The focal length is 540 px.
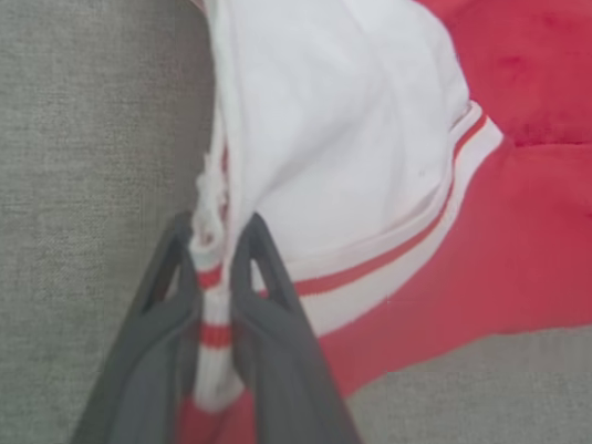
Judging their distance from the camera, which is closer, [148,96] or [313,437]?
[313,437]

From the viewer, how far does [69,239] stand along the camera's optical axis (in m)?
0.181

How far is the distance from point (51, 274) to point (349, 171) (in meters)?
0.111

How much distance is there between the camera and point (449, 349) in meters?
0.228

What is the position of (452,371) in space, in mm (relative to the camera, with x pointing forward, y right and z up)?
(227, 61, -59)

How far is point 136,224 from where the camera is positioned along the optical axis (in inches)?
7.48

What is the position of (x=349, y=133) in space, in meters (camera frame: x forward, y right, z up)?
(0.124, 0.012, 0.020)

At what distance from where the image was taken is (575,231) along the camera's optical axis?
24.9cm

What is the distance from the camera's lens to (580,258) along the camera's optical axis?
25.1 cm

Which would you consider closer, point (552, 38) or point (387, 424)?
point (387, 424)

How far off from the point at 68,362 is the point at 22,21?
126mm

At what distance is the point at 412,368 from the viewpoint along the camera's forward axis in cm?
22.0

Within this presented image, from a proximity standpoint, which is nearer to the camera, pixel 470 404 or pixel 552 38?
pixel 470 404

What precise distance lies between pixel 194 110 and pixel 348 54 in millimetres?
99

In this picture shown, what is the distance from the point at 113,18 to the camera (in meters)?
0.205

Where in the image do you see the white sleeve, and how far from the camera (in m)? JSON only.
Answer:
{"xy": [334, 105], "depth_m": 0.118}

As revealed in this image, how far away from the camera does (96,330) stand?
0.588 feet

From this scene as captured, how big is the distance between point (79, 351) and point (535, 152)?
202 mm
